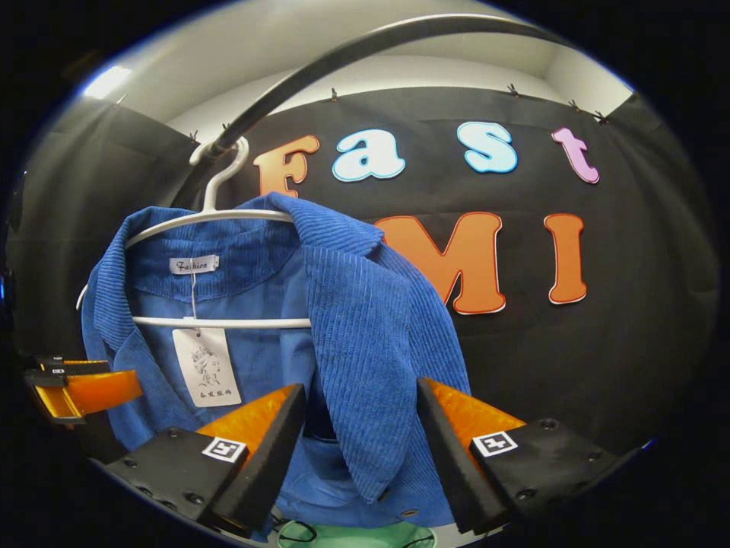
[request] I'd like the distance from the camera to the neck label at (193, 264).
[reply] 19.3 centimeters
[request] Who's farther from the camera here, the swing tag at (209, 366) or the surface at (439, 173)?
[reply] the surface at (439, 173)
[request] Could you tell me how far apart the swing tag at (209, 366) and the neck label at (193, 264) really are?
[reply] 11.7 centimeters
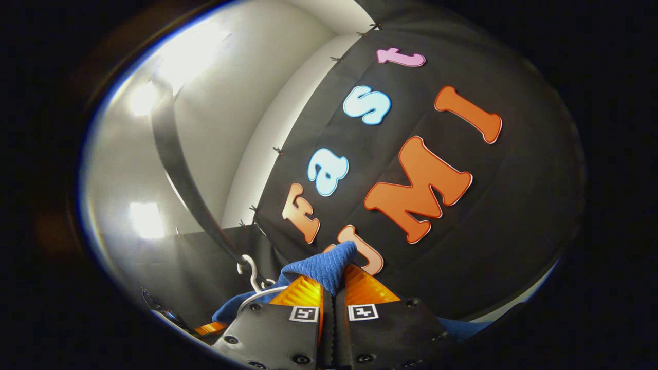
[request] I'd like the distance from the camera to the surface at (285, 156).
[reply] 105.0 centimeters
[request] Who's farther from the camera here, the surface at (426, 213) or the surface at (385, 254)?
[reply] the surface at (385, 254)
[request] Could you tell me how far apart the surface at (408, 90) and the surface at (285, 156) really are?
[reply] 85.6 centimeters
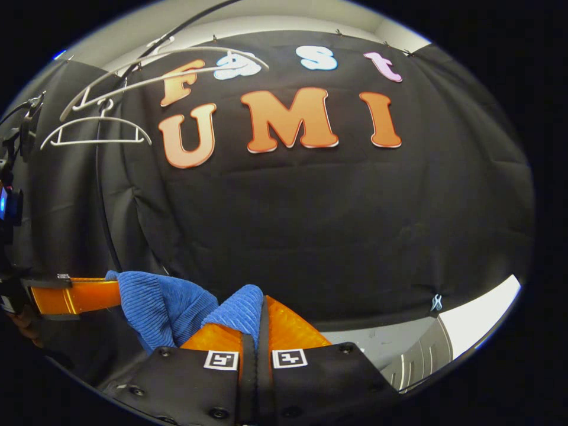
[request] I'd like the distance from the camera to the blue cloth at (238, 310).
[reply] 10.5 centimeters
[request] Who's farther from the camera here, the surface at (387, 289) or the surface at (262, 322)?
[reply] the surface at (387, 289)
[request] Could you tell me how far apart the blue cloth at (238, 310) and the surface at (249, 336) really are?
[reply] 2.7 centimeters
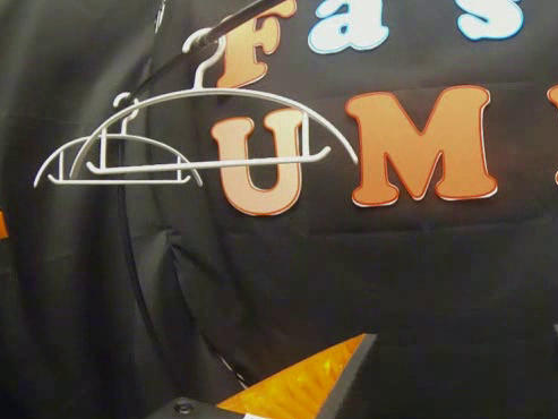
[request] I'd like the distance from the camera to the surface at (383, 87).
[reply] 85.8 centimeters
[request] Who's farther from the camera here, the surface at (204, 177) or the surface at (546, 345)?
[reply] the surface at (204, 177)
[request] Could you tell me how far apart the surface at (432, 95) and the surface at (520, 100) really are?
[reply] 22.7 centimeters
